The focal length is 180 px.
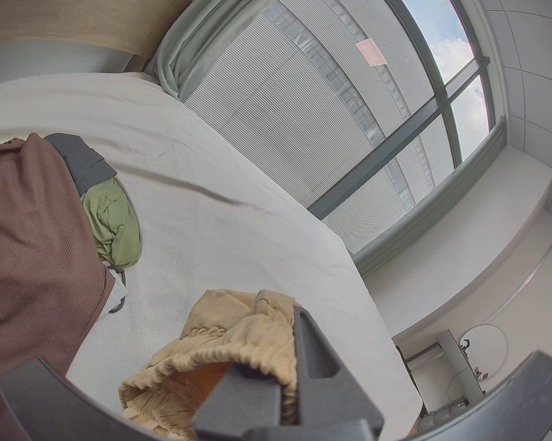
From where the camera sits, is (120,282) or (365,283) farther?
(365,283)

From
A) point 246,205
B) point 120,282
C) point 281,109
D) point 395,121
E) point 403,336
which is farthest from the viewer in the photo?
point 403,336

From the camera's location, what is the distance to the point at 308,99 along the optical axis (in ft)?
3.43

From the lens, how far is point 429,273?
1449mm

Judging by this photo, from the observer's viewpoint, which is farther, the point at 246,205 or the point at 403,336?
the point at 403,336

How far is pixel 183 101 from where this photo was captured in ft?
2.92

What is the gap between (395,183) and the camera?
55.61 inches

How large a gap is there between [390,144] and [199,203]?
4.893 ft

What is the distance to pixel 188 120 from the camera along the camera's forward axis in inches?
29.72

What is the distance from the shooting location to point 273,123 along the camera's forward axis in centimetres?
111.8

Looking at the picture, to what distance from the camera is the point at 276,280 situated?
492 mm

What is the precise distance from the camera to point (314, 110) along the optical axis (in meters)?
1.10

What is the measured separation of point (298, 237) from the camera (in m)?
0.84

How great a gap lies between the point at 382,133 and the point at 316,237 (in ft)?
3.46

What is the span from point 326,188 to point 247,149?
0.73 meters

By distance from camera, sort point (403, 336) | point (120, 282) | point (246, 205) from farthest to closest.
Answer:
point (403, 336), point (246, 205), point (120, 282)

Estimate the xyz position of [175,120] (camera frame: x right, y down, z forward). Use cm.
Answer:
(-42.9, -41.6, 64.3)

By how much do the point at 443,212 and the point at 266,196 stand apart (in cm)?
201.3

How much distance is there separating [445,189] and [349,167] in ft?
3.64

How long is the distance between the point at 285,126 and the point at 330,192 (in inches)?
26.21

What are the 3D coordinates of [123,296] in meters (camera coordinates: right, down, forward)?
(-0.206, 0.104, 0.190)

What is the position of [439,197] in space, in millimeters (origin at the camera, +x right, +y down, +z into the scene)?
(1665, -219, 1423)

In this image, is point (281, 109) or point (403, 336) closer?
point (281, 109)
